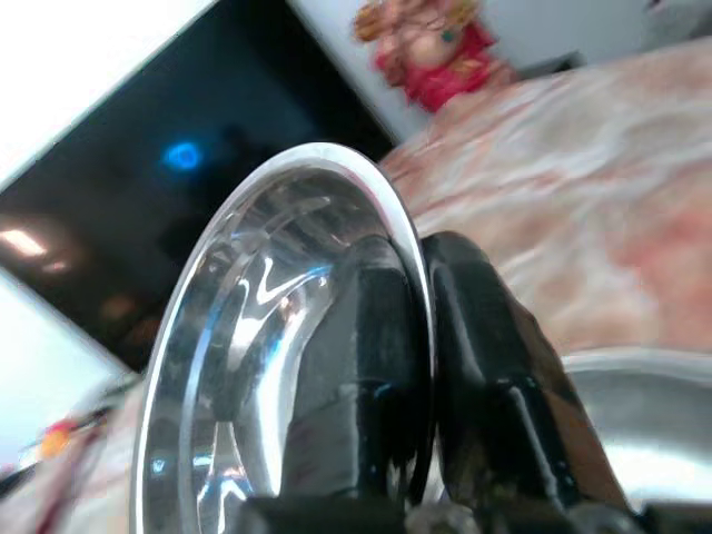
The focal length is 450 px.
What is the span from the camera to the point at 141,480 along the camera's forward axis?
0.168m

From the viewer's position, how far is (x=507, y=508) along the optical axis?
0.206 ft

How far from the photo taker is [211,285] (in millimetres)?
182

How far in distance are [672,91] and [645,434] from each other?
1.221 feet

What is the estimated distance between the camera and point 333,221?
146 mm

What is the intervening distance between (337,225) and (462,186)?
458 mm

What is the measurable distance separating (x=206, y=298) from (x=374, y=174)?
11.1 centimetres

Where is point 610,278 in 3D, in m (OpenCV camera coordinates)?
(0.160, 0.005, 0.283)

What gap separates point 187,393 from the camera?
0.185 m

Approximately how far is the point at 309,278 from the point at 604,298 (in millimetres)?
200

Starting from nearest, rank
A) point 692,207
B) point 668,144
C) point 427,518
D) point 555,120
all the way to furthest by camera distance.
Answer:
point 427,518
point 692,207
point 668,144
point 555,120

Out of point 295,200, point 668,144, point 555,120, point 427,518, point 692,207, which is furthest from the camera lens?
point 555,120

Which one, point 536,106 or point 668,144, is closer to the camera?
point 668,144

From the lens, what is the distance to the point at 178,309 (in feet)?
0.600

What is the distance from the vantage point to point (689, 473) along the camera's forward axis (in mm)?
157

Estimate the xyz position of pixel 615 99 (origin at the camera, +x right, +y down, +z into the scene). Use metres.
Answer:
(0.273, -0.181, 0.469)

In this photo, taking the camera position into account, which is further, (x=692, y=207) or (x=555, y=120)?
(x=555, y=120)

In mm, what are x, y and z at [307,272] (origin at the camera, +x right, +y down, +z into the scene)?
(-18, 1, 168)

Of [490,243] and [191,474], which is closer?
[191,474]

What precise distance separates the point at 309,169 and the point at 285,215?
0.032 metres

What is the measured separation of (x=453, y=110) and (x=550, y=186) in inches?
21.65

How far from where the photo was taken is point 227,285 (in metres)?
0.182

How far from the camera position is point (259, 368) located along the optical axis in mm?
179
